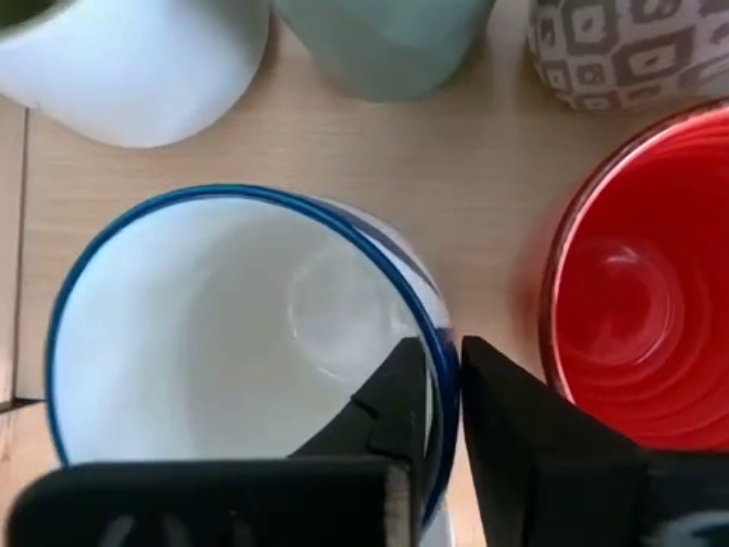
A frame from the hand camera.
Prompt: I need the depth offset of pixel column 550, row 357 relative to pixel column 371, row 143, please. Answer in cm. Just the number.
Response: -10.9

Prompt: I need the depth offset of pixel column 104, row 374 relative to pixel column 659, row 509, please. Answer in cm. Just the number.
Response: 7.1

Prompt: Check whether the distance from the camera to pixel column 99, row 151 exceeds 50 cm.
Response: no

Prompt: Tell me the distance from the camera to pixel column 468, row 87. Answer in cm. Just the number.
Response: 19.8

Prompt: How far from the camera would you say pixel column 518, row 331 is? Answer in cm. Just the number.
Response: 19.5

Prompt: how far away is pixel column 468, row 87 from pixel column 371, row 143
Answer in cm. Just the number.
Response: 4.5

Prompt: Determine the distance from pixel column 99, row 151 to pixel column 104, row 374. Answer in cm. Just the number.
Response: 14.4

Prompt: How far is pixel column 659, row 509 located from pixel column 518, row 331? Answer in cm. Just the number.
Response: 16.2

